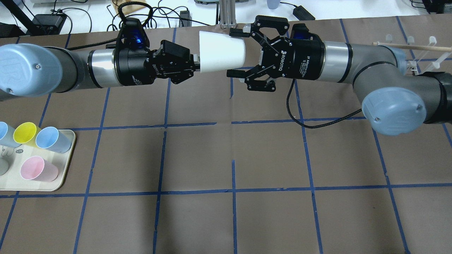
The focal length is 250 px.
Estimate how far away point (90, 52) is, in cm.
47.3
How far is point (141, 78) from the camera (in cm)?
48.2
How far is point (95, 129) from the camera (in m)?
0.903
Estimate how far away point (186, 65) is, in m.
0.491
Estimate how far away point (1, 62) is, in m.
0.345
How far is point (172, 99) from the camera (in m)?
0.941
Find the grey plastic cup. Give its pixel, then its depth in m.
(5, 162), 0.852 m
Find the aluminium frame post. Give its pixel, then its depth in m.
(227, 7), 0.974 m
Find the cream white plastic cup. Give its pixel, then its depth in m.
(5, 161), 0.852 m
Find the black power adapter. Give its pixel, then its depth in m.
(299, 11), 1.168 m
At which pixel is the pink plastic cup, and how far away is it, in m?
(35, 167), 0.811 m
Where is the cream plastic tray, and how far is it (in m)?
(13, 180), 0.835 m
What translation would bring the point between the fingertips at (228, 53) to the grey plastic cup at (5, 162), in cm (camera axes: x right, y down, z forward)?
-76.9, 26.6, 36.9
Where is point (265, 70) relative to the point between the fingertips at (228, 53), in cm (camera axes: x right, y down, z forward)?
7.2, 3.3, -0.1
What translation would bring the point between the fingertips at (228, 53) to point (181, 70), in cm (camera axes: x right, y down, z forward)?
-9.7, 2.6, 2.6
